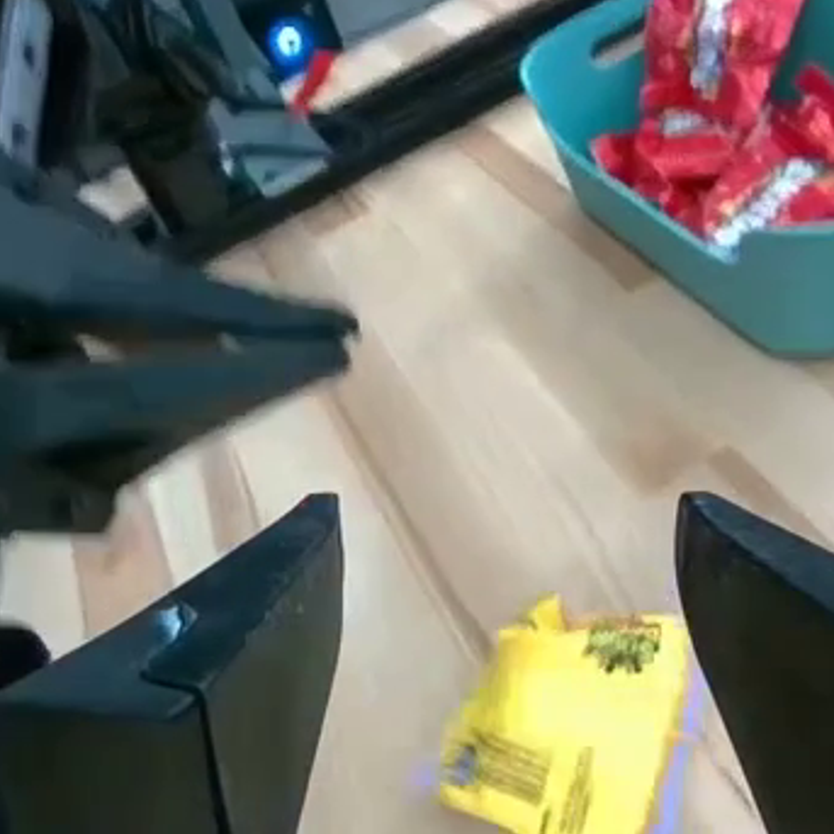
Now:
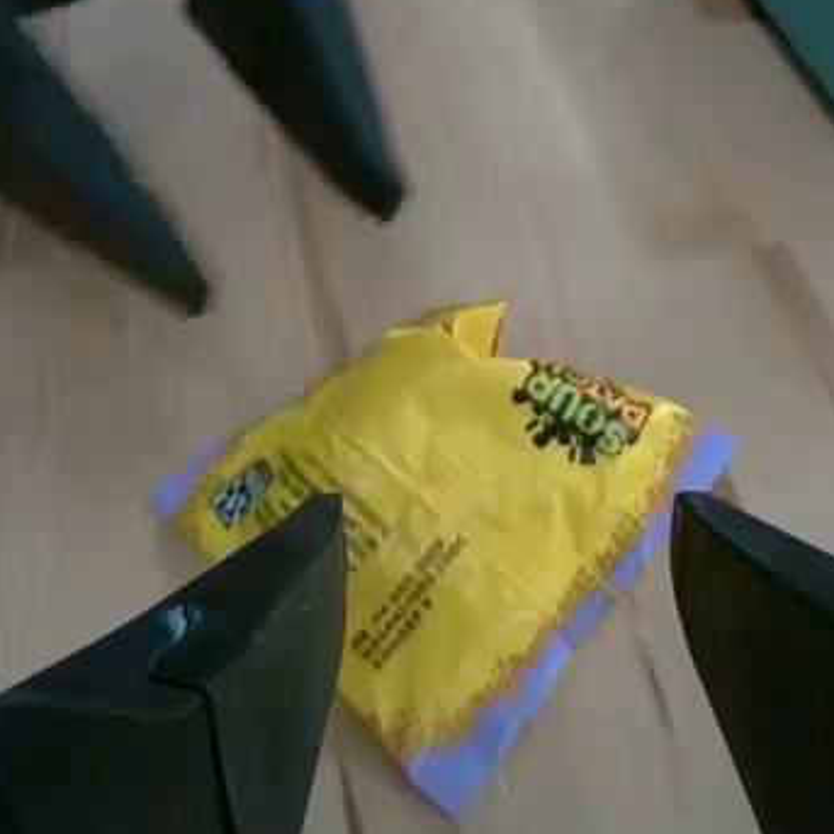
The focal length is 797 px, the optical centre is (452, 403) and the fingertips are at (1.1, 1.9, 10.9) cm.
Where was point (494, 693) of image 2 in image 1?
[647, 828]
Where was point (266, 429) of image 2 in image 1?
[459, 723]
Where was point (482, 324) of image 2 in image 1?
[551, 612]
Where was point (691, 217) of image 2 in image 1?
[662, 451]
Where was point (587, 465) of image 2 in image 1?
[639, 674]
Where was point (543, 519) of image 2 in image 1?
[629, 716]
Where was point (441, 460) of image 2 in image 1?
[562, 706]
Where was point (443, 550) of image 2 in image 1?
[584, 758]
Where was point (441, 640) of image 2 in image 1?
[605, 807]
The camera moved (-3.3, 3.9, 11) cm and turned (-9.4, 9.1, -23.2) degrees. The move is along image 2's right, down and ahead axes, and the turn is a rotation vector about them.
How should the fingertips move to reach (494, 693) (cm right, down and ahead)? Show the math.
In image 1: (647, 828)
Lens distortion: small
Without the rotation = (647, 828) rotated by (9.4, -9.1, 23.2) degrees = (369, 686)
Parallax in x = 369 - 494 = -125 px
Pixels from centre = 369 - 452 = -83 px
Depth = (focal length × move right - pixels from centre × move ahead) / parallax = (797 × (-3.3) - (-83) × 11) / (-125) = (-2630.1 - (-913)) / (-125) = -1717.1 / (-125) = 13.7 cm
Right of the camera = (x - centre x) × depth / focal length = (494 - 452) × 13.7 / 797 = 0.7 cm
Down from the camera = (y - centre y) × depth / focal length = (693 - 403) × 13.7 / 797 = 5.0 cm
Offset = (right, down, depth) - fingertips = (0.7, 5.0, 13.7) - (1.1, 1.9, 10.9) = (-0.4, 3.1, 2.8) cm
Would closing now pinch that exact spot? no
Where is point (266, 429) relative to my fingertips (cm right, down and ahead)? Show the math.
In image 1: (459, 723)
Lens distortion: small
Without the rotation = (459, 723) rotated by (9.4, -9.1, 23.2) degrees = (239, 541)
Parallax in y = 541 - 429 = 112 px
Pixels from centre = 541 - 403 = 138 px
Depth = (focal length × move down - pixels from centre × move ahead) / parallax = (797 × 3.9 - 138 × 11) / 112 = (3108.3 - 1518) / 112 = 1590.3 / 112 = 14.2 cm
Right of the camera = (x - centre x) × depth / focal length = (266 - 452) × 14.2 / 797 = -3.3 cm
Down from the camera = (y - centre y) × depth / focal length = (429 - 403) × 14.2 / 797 = 0.5 cm
Offset = (right, down, depth) - fingertips = (-3.3, 0.5, 14.2) - (1.1, 1.9, 10.9) = (-4.4, -1.4, 3.3) cm
Would closing now pinch that exact spot? no
